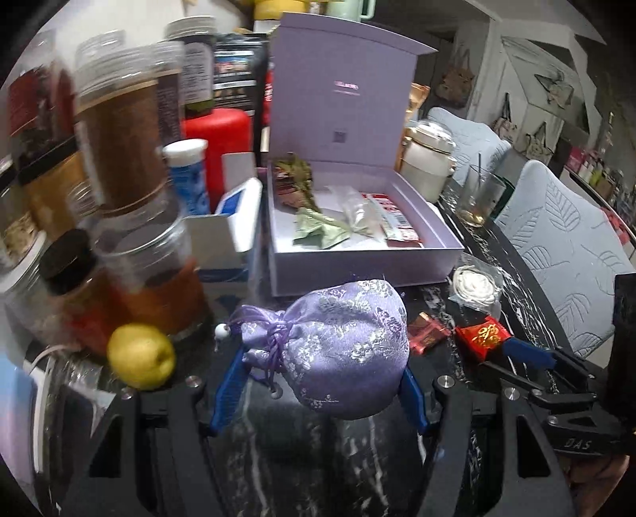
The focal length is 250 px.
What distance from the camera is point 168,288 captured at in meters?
0.154

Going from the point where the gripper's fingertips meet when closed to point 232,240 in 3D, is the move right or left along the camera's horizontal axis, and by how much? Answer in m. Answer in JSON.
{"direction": "left", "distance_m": 0.053}

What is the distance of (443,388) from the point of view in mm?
67

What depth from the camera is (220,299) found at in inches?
7.43

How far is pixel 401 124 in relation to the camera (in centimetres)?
34.2

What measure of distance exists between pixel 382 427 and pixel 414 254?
17.1cm

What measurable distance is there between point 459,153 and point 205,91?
30.38 inches

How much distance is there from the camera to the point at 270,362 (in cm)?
9.0

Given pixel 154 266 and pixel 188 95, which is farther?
pixel 188 95

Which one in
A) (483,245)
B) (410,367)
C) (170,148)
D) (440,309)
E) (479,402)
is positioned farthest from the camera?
(483,245)

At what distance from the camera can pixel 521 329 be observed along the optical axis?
24.8 centimetres

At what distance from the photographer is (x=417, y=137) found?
0.354 m

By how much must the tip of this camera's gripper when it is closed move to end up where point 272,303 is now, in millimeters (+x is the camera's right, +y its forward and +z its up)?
(-44, 108, 1)

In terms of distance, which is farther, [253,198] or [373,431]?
[253,198]

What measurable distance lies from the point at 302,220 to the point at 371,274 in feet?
0.389

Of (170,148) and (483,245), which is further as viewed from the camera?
(483,245)

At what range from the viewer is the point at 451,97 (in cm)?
153.4

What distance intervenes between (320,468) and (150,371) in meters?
0.143

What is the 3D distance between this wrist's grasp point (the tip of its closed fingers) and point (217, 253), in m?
0.084

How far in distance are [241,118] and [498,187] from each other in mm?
440

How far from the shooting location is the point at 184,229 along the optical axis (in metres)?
0.147

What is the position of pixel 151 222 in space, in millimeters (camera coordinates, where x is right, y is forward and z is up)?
(-111, 135, 31)

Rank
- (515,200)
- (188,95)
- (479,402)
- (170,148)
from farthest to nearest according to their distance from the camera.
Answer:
(515,200), (188,95), (170,148), (479,402)

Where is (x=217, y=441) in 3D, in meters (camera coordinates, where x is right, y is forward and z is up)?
(-0.075, 0.139, -0.130)

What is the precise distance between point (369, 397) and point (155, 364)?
0.150 m

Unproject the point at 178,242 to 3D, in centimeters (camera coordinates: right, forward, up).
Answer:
(-9.3, 14.5, 1.8)

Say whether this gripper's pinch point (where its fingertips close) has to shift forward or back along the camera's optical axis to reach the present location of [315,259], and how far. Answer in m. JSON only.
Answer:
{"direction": "forward", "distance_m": 0.090}
